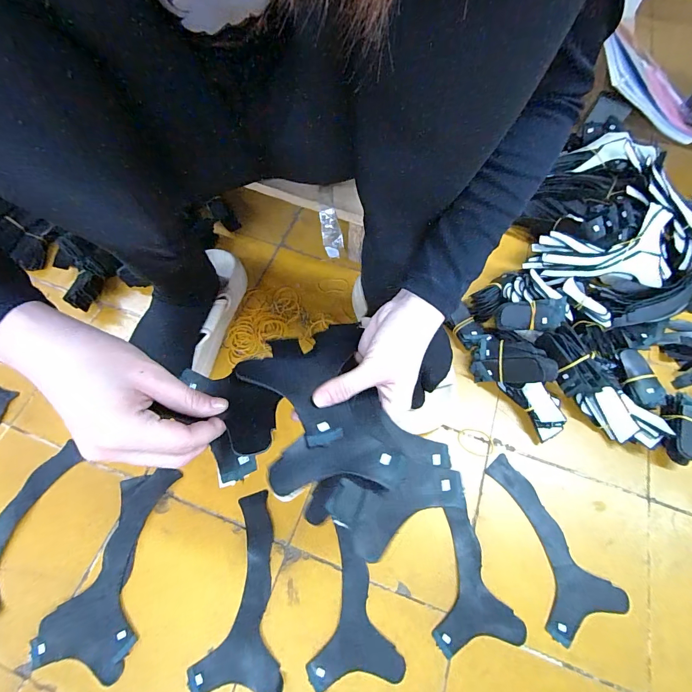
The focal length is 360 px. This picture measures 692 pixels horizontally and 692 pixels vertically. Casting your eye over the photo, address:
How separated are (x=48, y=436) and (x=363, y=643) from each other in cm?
45.3

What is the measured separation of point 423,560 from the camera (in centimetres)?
41.5

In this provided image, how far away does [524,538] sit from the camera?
0.426m

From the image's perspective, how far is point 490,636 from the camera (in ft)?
1.260

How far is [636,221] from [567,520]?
41.3 cm

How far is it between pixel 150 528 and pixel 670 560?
605 mm

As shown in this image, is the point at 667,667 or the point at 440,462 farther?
the point at 667,667

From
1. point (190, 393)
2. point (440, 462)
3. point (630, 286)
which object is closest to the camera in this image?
point (190, 393)

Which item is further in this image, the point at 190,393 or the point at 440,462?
the point at 440,462

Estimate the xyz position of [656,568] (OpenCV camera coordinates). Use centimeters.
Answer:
(35.6, 25.5, 41.6)

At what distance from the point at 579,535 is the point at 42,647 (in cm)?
59.4

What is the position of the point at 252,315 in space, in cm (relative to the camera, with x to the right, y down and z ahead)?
(-14.2, -4.6, 55.4)

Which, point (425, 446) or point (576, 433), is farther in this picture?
point (576, 433)

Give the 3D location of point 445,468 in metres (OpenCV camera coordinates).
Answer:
(0.080, 0.098, 0.291)

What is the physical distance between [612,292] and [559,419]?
0.714 ft

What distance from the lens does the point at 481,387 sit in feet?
1.665

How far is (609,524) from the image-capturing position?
43.3cm

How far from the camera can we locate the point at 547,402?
467 millimetres

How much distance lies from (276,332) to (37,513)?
35.5 centimetres

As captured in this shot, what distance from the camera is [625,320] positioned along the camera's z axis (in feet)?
1.634

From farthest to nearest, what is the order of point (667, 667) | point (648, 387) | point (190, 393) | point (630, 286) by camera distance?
1. point (630, 286)
2. point (648, 387)
3. point (667, 667)
4. point (190, 393)

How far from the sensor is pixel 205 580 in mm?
405

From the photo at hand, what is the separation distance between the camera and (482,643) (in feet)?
1.253
